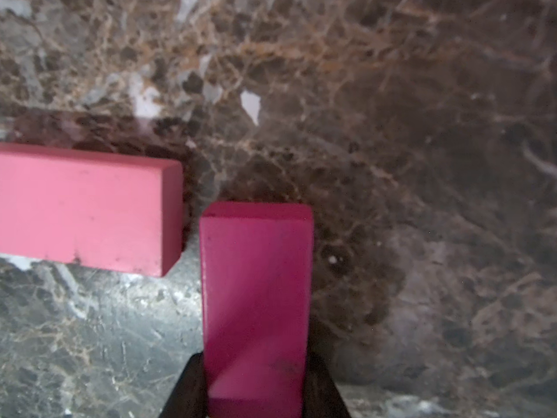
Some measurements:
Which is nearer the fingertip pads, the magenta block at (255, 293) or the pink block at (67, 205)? the magenta block
